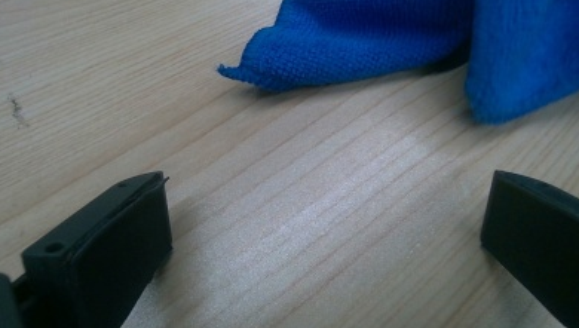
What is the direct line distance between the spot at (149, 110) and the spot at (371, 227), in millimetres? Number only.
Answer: 88
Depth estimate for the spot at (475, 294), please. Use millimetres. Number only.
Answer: 89
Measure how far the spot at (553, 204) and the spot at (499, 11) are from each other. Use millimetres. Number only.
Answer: 65
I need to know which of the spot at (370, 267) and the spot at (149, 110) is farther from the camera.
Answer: spot at (149, 110)
